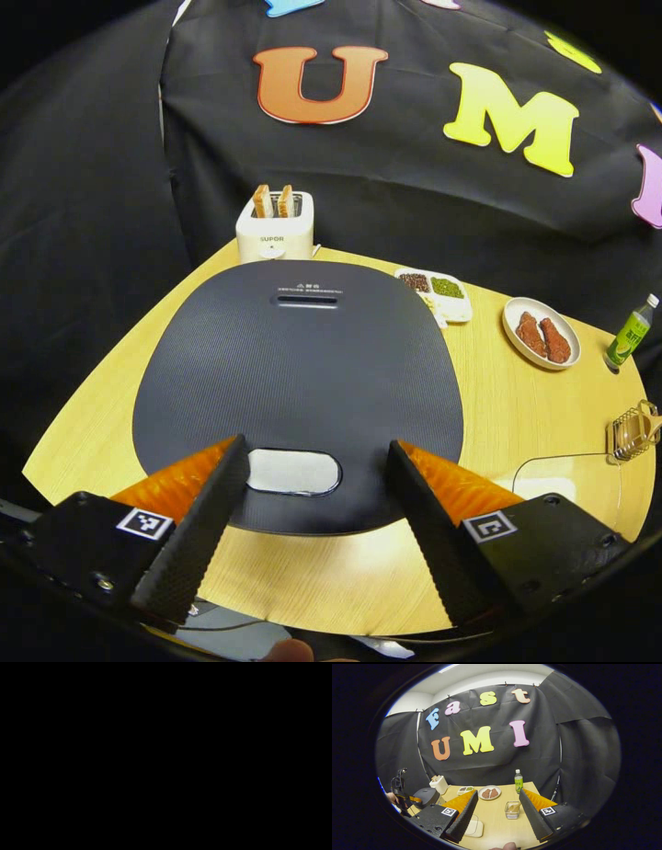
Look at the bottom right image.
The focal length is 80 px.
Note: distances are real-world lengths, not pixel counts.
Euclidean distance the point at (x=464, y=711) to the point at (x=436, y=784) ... 0.967 meters.
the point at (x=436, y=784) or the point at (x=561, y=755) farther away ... The point at (x=561, y=755).
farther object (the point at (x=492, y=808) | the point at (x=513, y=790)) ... The point at (x=513, y=790).
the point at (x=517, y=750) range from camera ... 0.840 meters.
